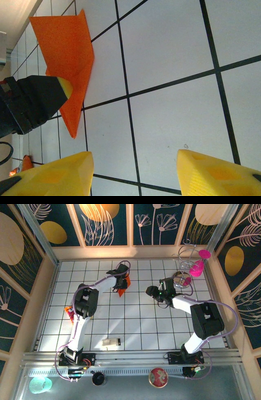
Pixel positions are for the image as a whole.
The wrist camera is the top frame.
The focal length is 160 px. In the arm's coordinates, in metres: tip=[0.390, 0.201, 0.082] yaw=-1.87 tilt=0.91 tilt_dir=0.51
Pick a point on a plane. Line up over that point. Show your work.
Plane: at (65, 45)
Where the gripper would land: (186, 144)
Error right in the picture ≈ -0.185 m
Error up in the picture ≈ 0.145 m
Picture right, in the arm's axes = (cos(yaw), sin(yaw)) = (cos(-1.87), sin(-1.87)) = (-0.295, -0.956)
Picture up, in the arm's axes = (-sin(yaw), cos(yaw)) = (0.956, -0.295)
Move = error right · picture right + error up · picture up = -0.185 · (-0.295, -0.956) + 0.145 · (0.956, -0.295) = (0.193, 0.134) m
New position = tip + move = (0.390, 0.201) + (0.193, 0.134) = (0.583, 0.335) m
Length of the move = √(0.193² + 0.134²) = 0.235 m
Lined up already (within 0.02 m)? 0.235 ≥ 0.02, so no
